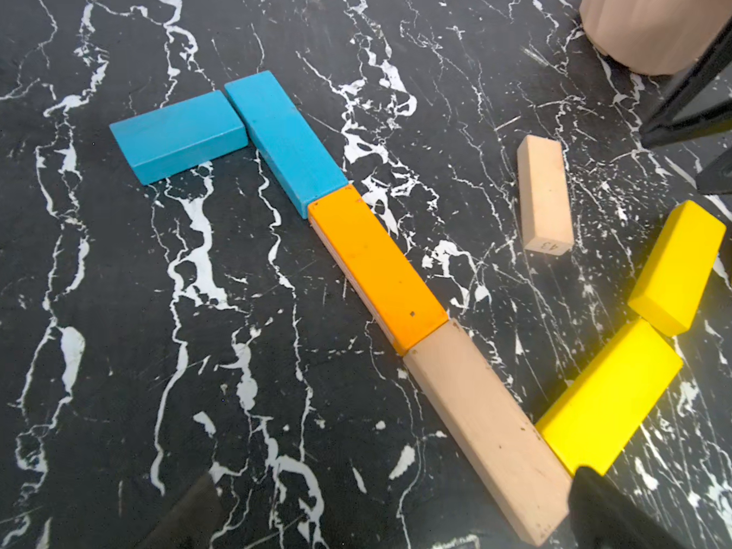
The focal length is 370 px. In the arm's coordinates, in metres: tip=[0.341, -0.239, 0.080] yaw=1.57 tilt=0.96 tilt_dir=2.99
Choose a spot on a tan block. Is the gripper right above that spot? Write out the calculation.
Tan block: pixel (526, 477)
Spot straight below the gripper: (361, 483)
Offset right in the picture ≈ 0.068 m
Offset up in the picture ≈ 0.001 m
Picture right, in the arm's axes = (cos(yaw), sin(yaw)) = (cos(1.57), sin(1.57)) = (0.001, 1.000)
Picture up, in the arm's axes = (-sin(yaw), cos(yaw)) = (-1.000, 0.001)
Move = offset right × picture right + offset up × picture up = 0.068 × (0.001, 1.000) + 0.001 × (-1.000, 0.001) = (-0.001, 0.068) m
Target = tip + move = (0.341, -0.239) + (-0.001, 0.068) = (0.340, -0.171) m
Length of the move = √((-0.001)² + 0.068²) = 0.068 m
Lined up (within 0.02 m)? 0.068 ≥ 0.02, so no
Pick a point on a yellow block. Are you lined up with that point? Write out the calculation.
Yellow block: pixel (591, 421)
Spot straight below the gripper: (361, 483)
Offset right in the picture ≈ 0.103 m
Offset up in the picture ≈ 0.023 m
Picture right, in the arm's axes = (cos(yaw), sin(yaw)) = (cos(1.57), sin(1.57)) = (0.001, 1.000)
Picture up, in the arm's axes = (-sin(yaw), cos(yaw)) = (-1.000, 0.001)
Move = offset right × picture right + offset up × picture up = 0.103 × (0.001, 1.000) + 0.023 × (-1.000, 0.001) = (-0.023, 0.103) m
Target = tip + move = (0.341, -0.239) + (-0.023, 0.103) = (0.318, -0.136) m
Length of the move = √((-0.023)² + 0.103²) = 0.106 m
Lined up (within 0.02 m)? 0.106 ≥ 0.02, so no
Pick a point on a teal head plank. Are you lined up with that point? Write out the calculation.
Teal head plank: pixel (309, 174)
Spot straight below the gripper: (361, 483)
Offset right in the picture ≈ -0.035 m
Offset up in the picture ≈ 0.138 m
Picture right, in the arm's axes = (cos(yaw), sin(yaw)) = (cos(1.57), sin(1.57)) = (0.001, 1.000)
Picture up, in the arm's axes = (-sin(yaw), cos(yaw)) = (-1.000, 0.001)
Move = offset right × picture right + offset up × picture up = -0.035 × (0.001, 1.000) + 0.138 × (-1.000, 0.001) = (-0.138, -0.035) m
Target = tip + move = (0.341, -0.239) + (-0.138, -0.035) = (0.203, -0.274) m
Length of the move = √((-0.138)² + (-0.035)²) = 0.142 m
Lined up (within 0.02 m)? 0.142 ≥ 0.02, so no
